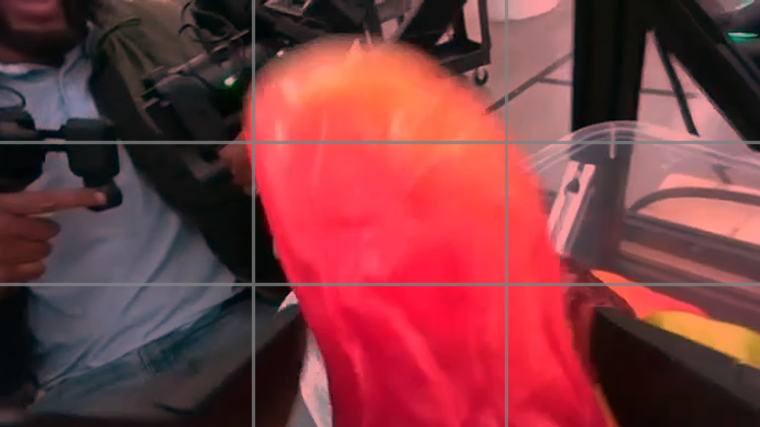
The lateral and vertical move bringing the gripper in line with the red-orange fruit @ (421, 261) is 0.3 inches to the left and 0.8 inches up.
